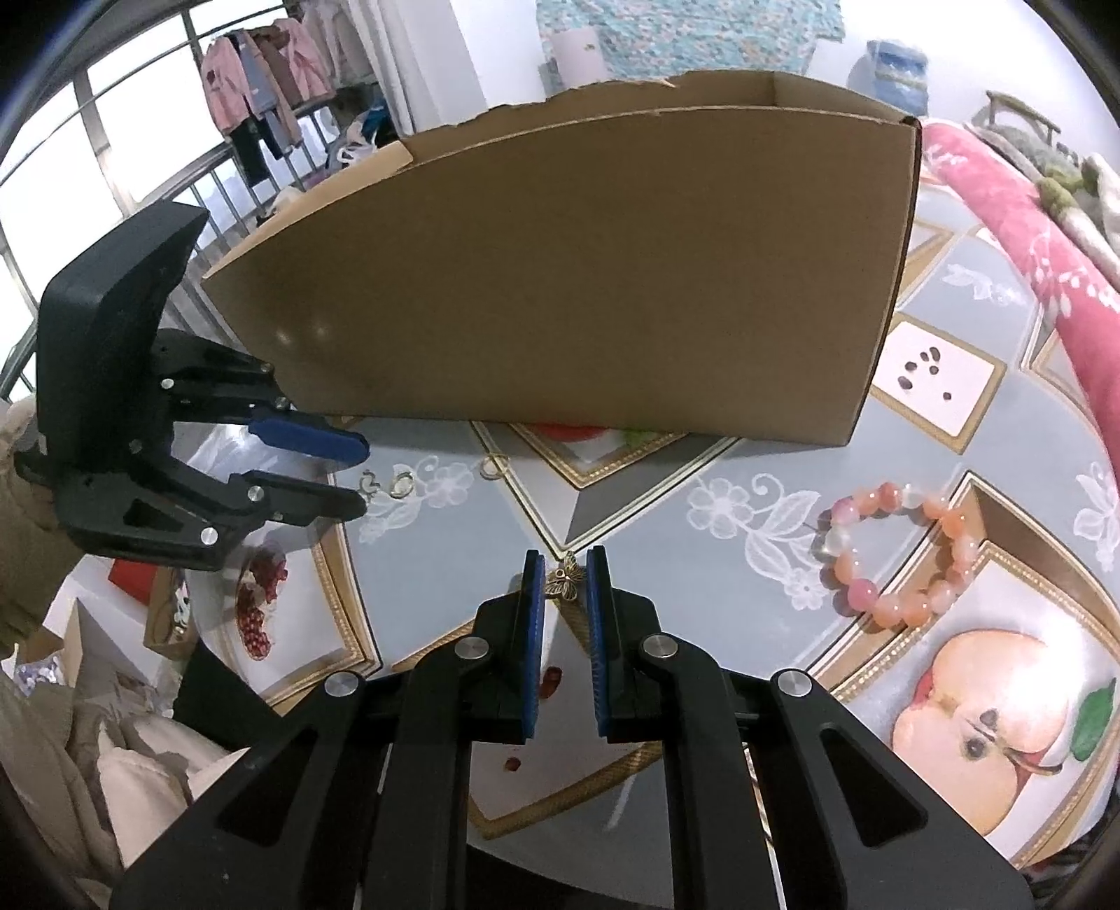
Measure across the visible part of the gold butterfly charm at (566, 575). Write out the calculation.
Real span ≈ 1.5 cm
Opposite edges: (558, 599), (574, 556)
Apparent span = √((574 − 558)² + (599 − 556)²) = 46 px
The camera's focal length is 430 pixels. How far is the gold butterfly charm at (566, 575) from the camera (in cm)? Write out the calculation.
Depth = focal length × real span / apparent span = 430 × 1.5 / 46 = 14.0 cm
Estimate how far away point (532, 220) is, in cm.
9.8
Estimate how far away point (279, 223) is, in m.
0.192
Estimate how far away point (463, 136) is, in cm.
25.7
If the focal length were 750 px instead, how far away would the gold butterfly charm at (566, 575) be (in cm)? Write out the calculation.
Depth = focal length × real span / apparent span = 750 × 1.5 / 46 = 24.5 cm
